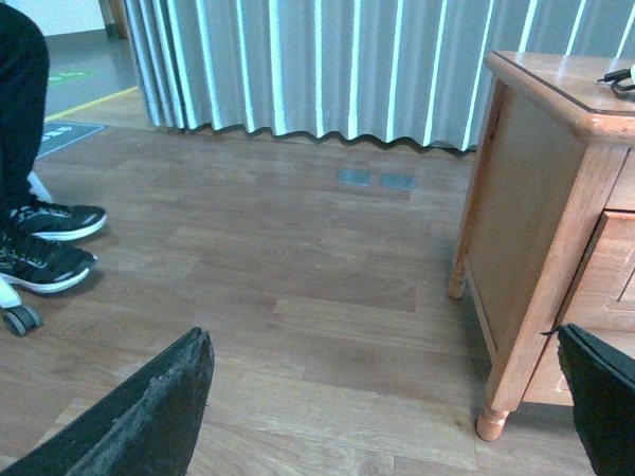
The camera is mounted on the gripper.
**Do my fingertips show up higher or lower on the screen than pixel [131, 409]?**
The fingertips are higher in the picture.

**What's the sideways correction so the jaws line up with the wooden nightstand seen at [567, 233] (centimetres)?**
22.8 centimetres to the right or so.

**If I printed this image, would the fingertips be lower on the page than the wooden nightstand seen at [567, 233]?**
Yes.

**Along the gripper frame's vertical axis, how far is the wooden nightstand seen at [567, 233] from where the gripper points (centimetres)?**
Move the gripper 12.7 centimetres down.

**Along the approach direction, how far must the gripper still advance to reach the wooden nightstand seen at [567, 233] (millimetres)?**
About 311 millimetres along the axis.

